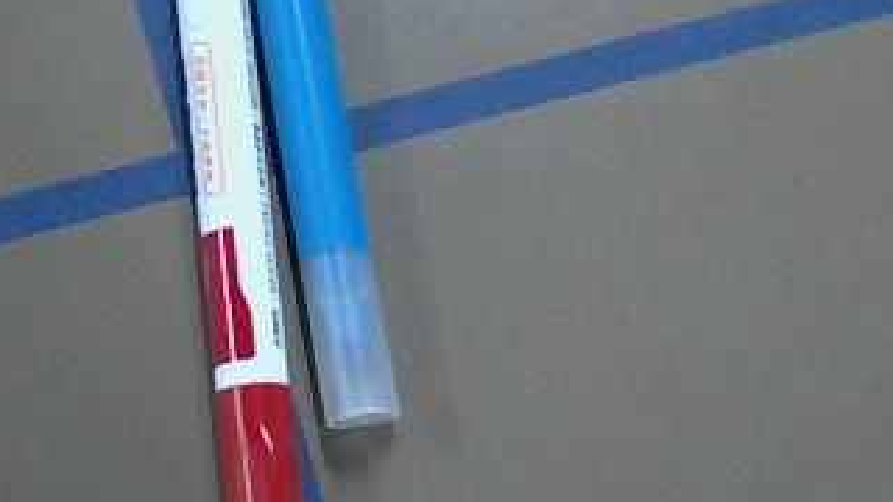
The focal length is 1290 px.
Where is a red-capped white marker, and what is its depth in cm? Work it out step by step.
Pixel: (238, 249)
Edges: (198, 213), (270, 206)
Apparent size = √((270 - 198)² + (213 - 206)²) = 72 px
Real size ≈ 1.5 cm
Depth = focal length · real size / apparent size = 1290 · 1.5 / 72 = 26.9 cm
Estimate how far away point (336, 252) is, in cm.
26.4
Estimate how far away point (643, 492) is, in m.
0.268
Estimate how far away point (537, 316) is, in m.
0.274
